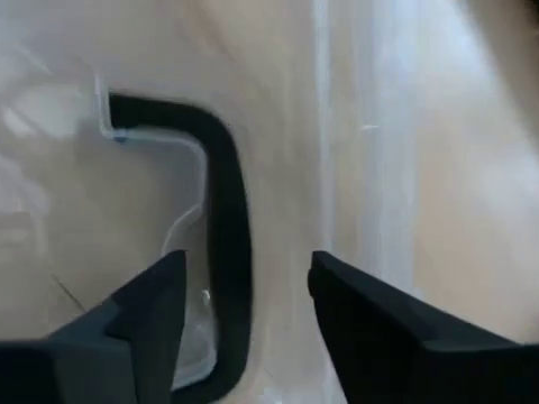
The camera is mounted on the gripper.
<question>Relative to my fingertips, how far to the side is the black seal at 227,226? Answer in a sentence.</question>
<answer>It comes to 0.7 cm to the left.</answer>
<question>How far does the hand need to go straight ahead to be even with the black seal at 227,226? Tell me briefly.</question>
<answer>Around 2.3 cm forward.</answer>
